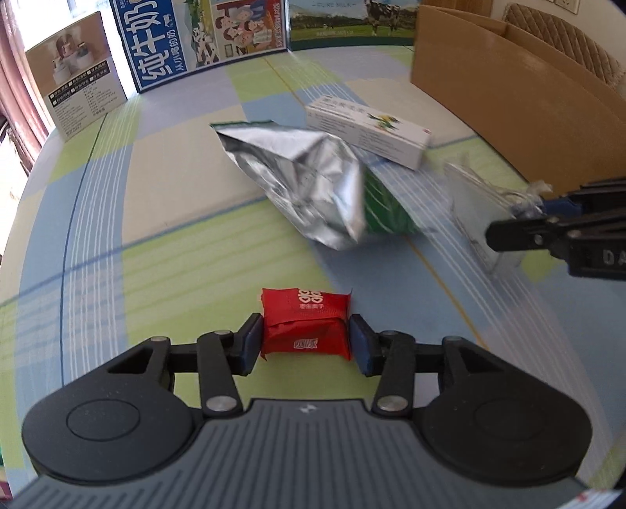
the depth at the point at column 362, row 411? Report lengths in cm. Approximately 5.7cm.
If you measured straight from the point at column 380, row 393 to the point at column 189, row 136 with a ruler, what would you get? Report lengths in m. I get 0.323m.
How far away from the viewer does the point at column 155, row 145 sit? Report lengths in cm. Its depth is about 29.3cm.
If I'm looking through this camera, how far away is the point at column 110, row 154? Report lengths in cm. Depth: 29.3cm.
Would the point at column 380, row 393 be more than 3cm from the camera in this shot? Yep
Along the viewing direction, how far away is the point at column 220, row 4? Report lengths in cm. The depth is 32.7cm.
